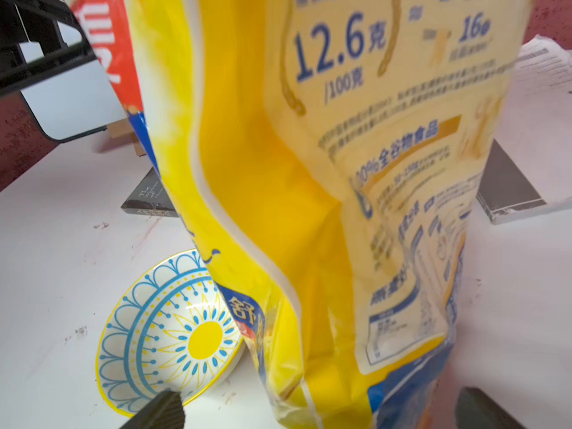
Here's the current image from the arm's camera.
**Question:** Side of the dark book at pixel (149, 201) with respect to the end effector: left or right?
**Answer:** left

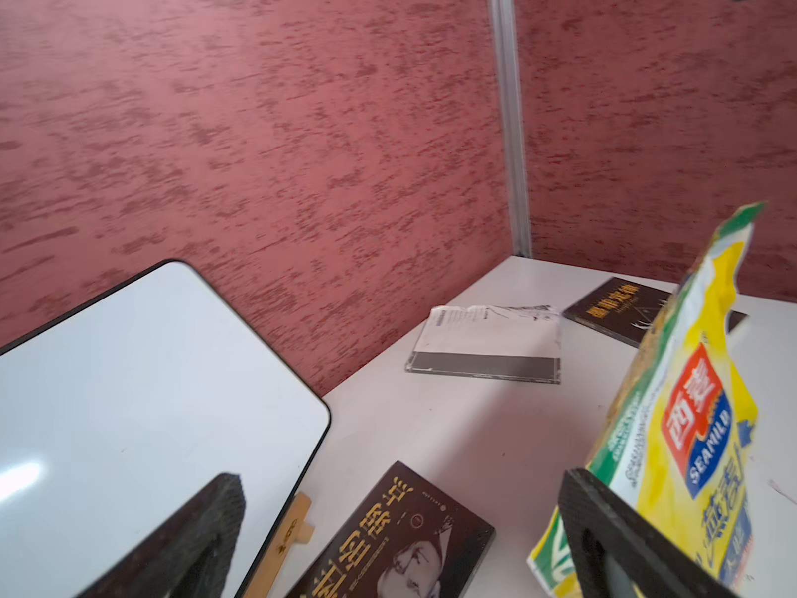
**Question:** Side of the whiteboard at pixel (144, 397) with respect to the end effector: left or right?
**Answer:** left

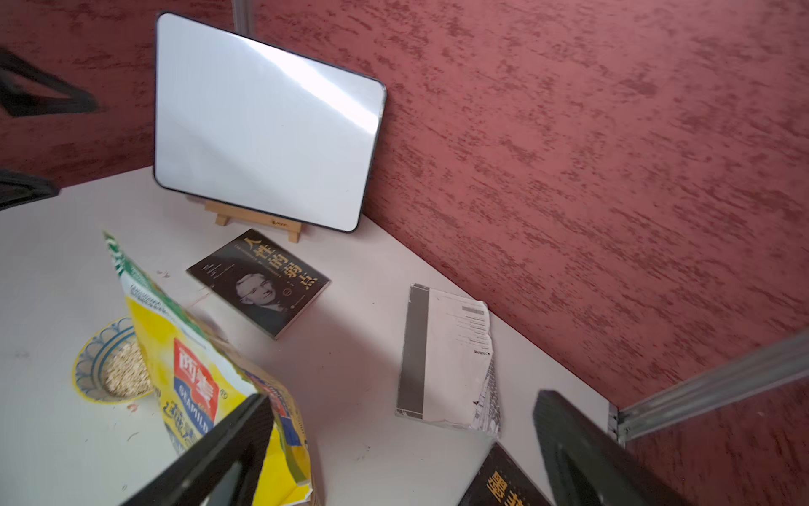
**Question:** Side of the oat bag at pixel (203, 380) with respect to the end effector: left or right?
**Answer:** left

